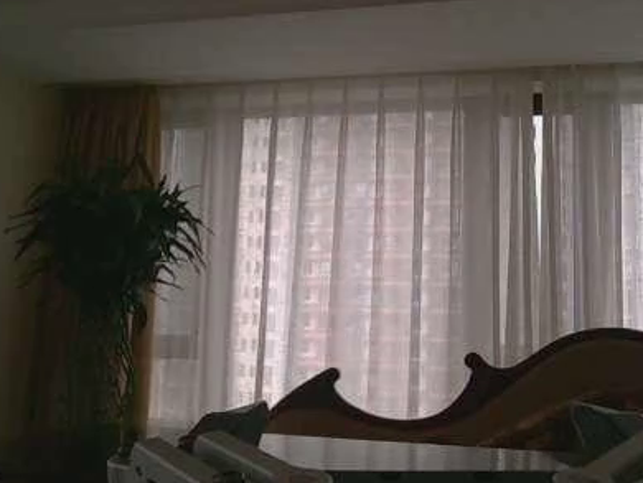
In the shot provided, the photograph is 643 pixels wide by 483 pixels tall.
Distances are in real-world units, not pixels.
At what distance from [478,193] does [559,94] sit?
2.041 feet

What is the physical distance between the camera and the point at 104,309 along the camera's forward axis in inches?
107.03

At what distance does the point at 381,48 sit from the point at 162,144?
1.369m

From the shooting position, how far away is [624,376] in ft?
7.044

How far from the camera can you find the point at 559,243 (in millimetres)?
2922

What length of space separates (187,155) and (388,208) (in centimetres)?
114.8

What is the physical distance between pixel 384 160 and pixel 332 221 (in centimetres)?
40.1

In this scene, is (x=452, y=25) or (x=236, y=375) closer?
(x=452, y=25)

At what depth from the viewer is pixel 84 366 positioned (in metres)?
2.736

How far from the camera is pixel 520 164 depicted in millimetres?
3030

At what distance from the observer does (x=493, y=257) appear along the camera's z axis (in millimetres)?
2991

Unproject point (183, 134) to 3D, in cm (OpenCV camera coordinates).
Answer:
(-73.0, -57.5, 358.9)

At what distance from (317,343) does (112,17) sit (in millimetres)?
1682

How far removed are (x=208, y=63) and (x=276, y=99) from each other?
43.7 cm

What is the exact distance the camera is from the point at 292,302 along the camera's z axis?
3.236 meters

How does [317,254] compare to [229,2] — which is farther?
[317,254]

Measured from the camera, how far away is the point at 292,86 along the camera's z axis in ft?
11.248

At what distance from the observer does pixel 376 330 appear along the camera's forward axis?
309.0cm

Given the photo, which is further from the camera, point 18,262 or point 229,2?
point 18,262

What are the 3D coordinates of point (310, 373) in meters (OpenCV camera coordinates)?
(-0.047, 0.640, 3.135)

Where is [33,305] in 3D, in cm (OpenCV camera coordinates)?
(-145.2, 33.0, 342.9)
